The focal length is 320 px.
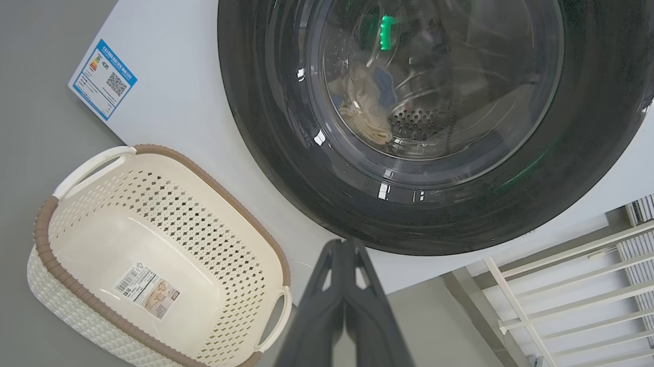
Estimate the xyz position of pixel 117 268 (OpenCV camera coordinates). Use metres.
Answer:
(-0.288, 0.117, 0.447)

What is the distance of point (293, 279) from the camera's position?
1.950 ft

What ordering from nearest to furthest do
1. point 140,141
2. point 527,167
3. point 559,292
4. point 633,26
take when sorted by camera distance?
point 633,26, point 527,167, point 140,141, point 559,292

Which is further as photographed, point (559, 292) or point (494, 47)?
point (559, 292)

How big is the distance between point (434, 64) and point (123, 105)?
1.472ft

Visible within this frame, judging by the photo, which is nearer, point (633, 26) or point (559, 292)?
point (633, 26)

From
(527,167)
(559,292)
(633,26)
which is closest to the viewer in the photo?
(633,26)

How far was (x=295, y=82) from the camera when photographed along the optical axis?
0.400 m

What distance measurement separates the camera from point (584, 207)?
1.269 ft

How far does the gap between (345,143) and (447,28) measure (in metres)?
0.190

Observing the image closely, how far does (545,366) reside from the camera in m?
1.513

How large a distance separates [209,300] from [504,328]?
1514 mm

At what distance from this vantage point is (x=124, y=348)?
1.108ft

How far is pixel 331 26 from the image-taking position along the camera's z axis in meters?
0.386

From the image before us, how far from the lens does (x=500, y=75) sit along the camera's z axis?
1.202 feet

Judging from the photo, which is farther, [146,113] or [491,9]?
[146,113]

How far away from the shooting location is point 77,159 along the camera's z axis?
0.481m

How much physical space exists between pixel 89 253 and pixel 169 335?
6.07 inches

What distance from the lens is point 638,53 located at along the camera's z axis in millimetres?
267

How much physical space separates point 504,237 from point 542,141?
0.418ft

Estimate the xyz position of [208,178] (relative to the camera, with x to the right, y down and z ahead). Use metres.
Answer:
(-0.173, -0.006, 0.472)

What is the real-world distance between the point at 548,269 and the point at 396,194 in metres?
1.331

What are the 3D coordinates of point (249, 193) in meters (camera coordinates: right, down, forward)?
(-0.124, 0.017, 0.513)
